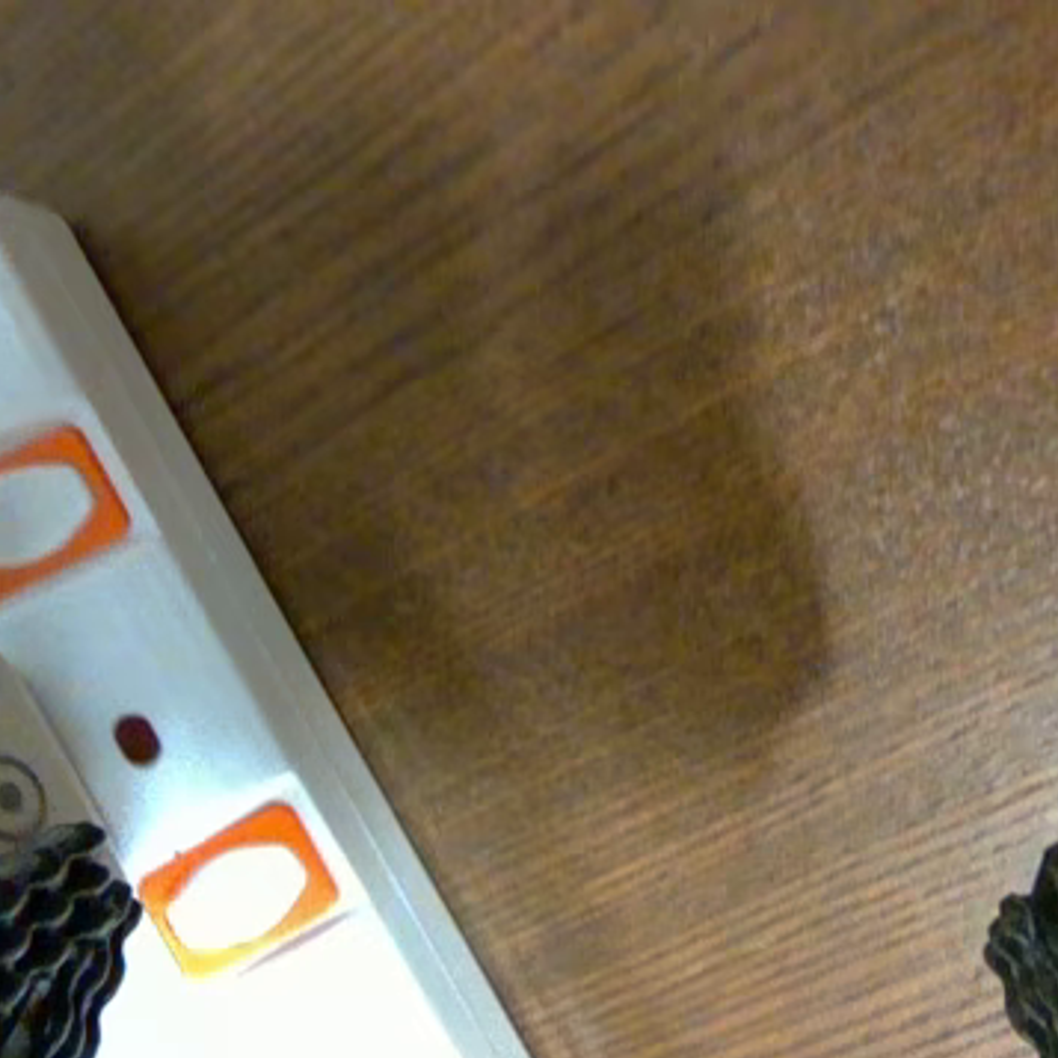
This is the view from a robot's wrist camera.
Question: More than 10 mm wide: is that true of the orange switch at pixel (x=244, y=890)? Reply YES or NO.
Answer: YES

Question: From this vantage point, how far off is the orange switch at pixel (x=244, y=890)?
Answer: 12.1 cm

